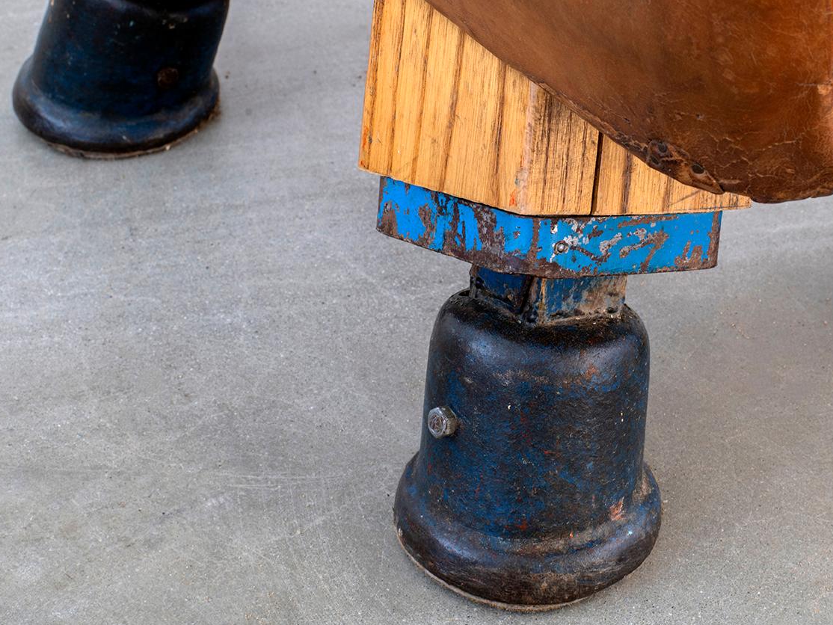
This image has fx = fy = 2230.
[request] How distant is the black foot base rim at pixel (526, 558) from the bell-shaped metal foot at pixel (532, 444)?
[A] 1.2 inches
[B] 0.8 inches
[C] 1.8 inches
[reply] C
[request] How far off is the bell-shaped metal foot at pixel (532, 444) from whoever took this picture?
[A] 32.7 inches
[B] 17.4 inches
[reply] A
[request] distance the blue painted metal bracket at pixel (546, 238) and the pine wood block at pixel (492, 125)
[A] 1.8 inches
[B] 3.7 inches
[reply] A
[request] Say the depth of the pine wood block at pixel (492, 125).
[A] 61.5 inches
[B] 30.7 inches
[reply] B
